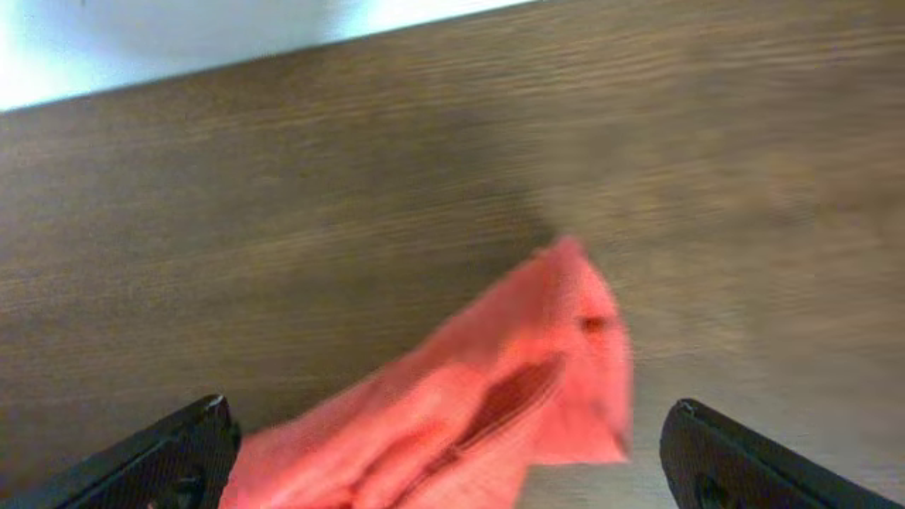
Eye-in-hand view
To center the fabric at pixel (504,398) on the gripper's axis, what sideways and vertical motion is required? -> right by 20 mm, down by 46 mm
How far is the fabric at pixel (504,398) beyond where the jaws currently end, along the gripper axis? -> 59 mm
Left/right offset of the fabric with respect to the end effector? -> right by 20 mm
